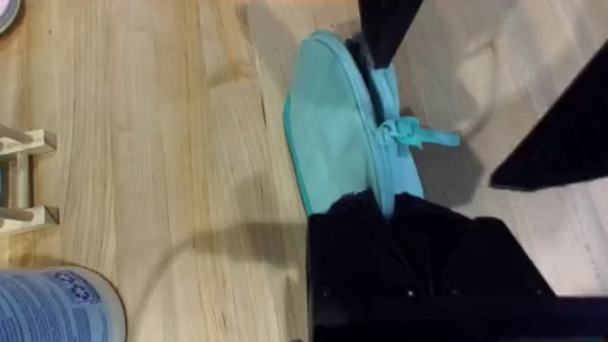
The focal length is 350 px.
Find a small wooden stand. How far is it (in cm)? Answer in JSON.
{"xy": [24, 218], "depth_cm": 27.1}
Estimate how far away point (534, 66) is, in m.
0.30
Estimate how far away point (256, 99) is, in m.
0.31
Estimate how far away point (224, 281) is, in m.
0.27
